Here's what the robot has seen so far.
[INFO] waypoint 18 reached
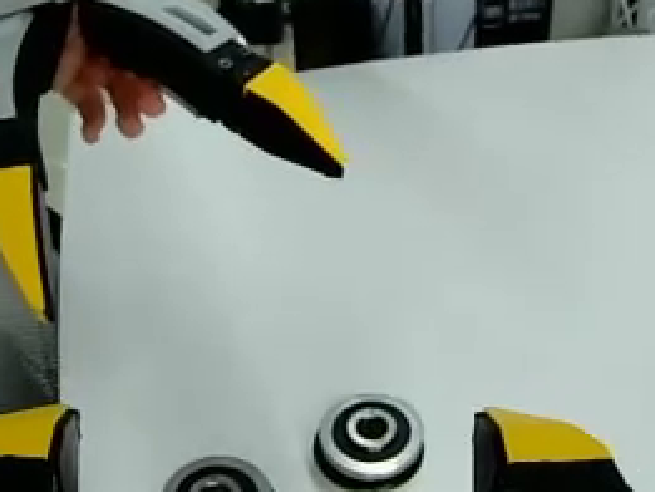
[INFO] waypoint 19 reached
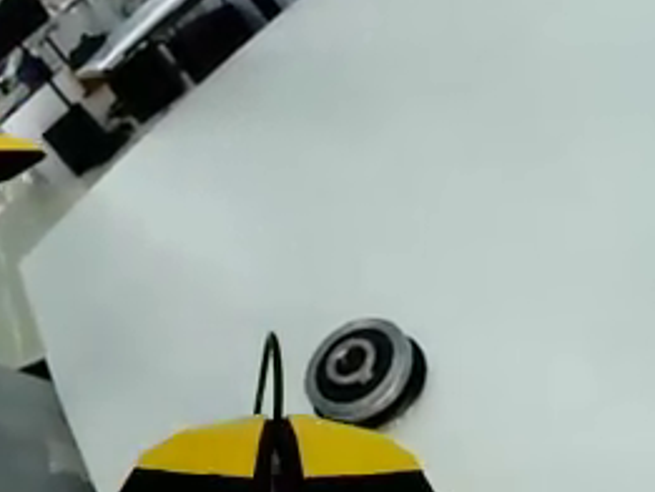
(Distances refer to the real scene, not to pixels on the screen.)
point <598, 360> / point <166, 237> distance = 12.4 in
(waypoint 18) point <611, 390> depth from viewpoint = 9.1 in
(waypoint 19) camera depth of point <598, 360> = 6.1 in
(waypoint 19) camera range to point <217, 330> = 10.9 in
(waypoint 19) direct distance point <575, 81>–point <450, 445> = 7.8 in
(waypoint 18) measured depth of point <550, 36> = 83.9 in
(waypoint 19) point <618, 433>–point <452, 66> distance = 10.5 in
